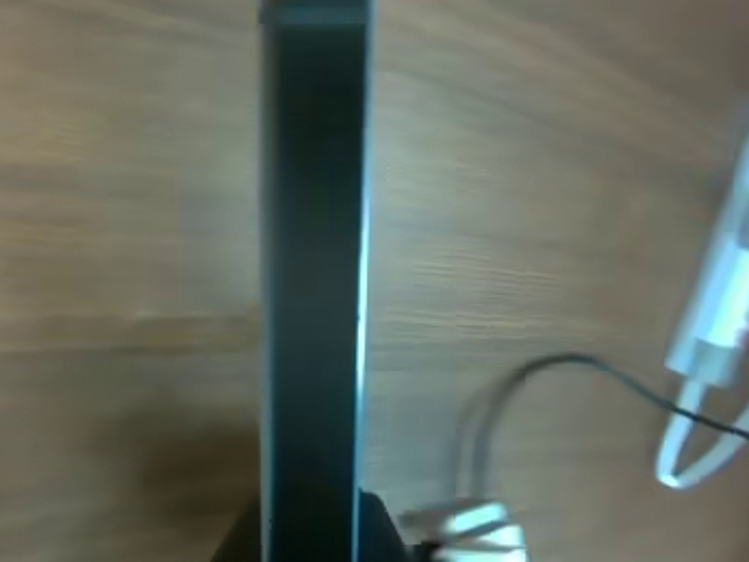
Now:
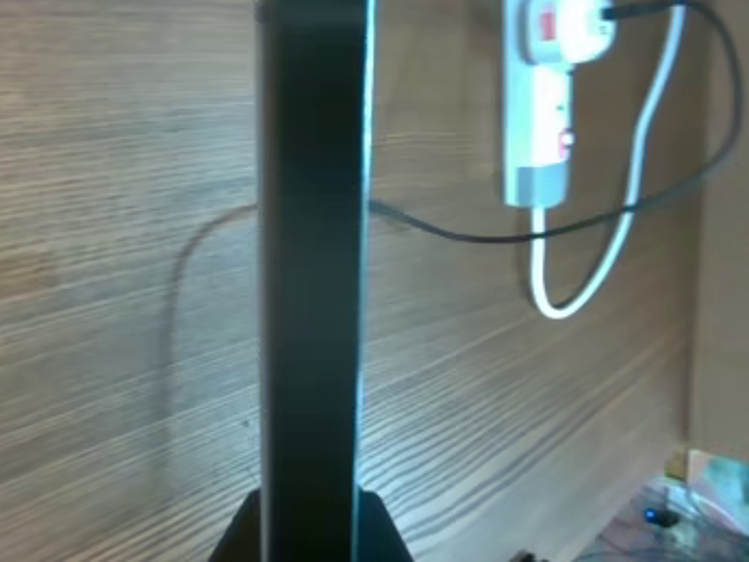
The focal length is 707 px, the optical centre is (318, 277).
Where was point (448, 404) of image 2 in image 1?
[548, 544]
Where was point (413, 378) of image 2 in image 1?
[531, 511]
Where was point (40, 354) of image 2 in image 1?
hidden
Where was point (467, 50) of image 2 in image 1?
[691, 218]
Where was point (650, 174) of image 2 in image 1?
out of view
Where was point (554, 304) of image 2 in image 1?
[666, 474]
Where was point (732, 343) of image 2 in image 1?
out of view
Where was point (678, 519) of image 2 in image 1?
out of view
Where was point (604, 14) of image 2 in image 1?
out of view
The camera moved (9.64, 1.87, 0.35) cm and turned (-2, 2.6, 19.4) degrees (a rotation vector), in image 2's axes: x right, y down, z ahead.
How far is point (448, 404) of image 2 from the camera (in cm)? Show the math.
Same point in image 1: (548, 544)
Lens distortion: small
Corrected for the turn = (548, 544) rotated by (2, -2.6, -19.4) degrees = (581, 429)
Parallax in x = 581 − 448 = 133 px
Pixels from centre = 581 − 318 = 263 px
Depth = (focal length × move right − pixels from centre × move ahead) / parallax = (707 × 9.64 − 263 × 0.35) / 133 = (6815.48 − 92.05) / 133 = 6723.43 / 133 = 50.6 cm
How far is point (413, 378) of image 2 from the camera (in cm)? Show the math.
Same point in image 1: (531, 511)
Lens distortion: small
Corrected for the turn = (531, 511) rotated by (2, -2.6, -19.4) degrees = (555, 405)
Parallax in x = 555 − 413 = 142 px
Pixels from centre = 555 − 318 = 237 px
Depth = (focal length × move right − pixels from centre × move ahead) / parallax = (707 × 9.64 − 237 × 0.35) / 142 = (6815.48 − 82.95) / 142 = 6732.53 / 142 = 47.4 cm
